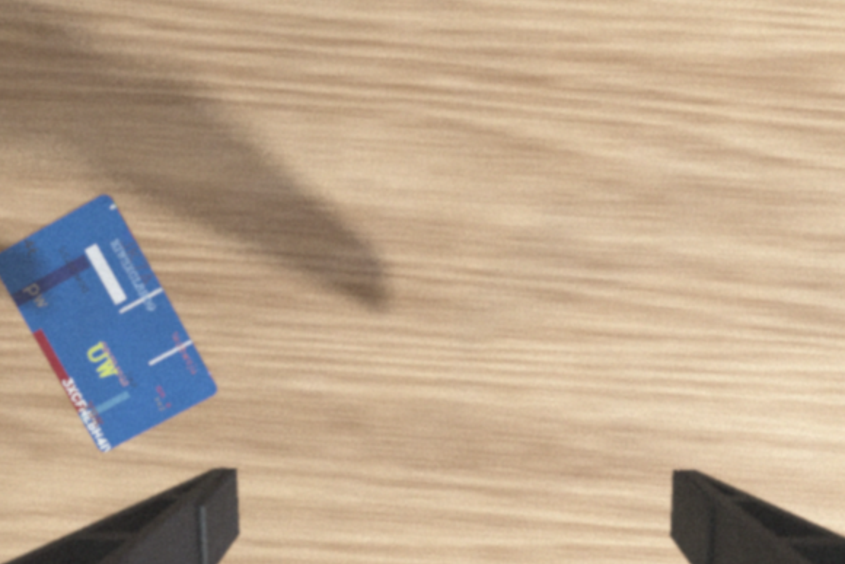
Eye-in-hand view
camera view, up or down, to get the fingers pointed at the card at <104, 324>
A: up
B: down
A
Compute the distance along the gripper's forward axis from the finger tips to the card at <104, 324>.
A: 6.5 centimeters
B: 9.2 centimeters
B
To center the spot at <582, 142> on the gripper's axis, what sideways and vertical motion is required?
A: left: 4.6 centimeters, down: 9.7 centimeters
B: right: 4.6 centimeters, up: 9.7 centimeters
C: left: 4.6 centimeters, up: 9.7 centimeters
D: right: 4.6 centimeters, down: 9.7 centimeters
B
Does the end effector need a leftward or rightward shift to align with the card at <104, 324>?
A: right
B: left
B
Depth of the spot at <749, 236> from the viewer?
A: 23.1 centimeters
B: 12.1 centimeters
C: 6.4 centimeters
A
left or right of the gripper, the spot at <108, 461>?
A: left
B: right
A
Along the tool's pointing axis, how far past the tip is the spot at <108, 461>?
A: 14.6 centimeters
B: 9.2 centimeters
B
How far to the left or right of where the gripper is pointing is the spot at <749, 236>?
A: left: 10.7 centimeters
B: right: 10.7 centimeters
B
